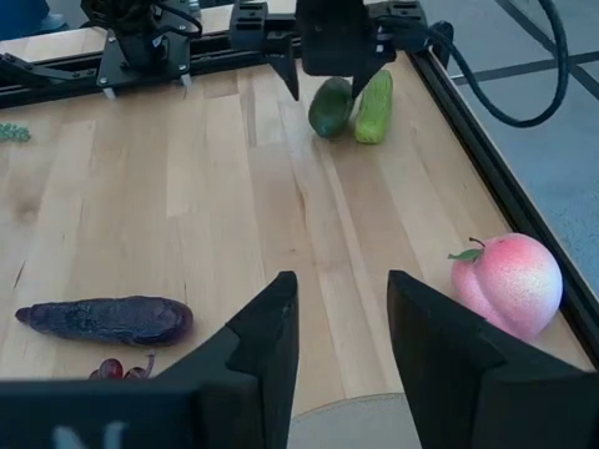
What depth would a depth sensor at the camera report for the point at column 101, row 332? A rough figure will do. Looks like 330 mm.
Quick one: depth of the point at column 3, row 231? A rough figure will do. Looks like 435 mm.
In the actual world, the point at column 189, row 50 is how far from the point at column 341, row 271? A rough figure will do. It comes to 396 mm.
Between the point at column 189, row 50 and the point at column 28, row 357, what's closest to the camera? The point at column 28, row 357, it seems.
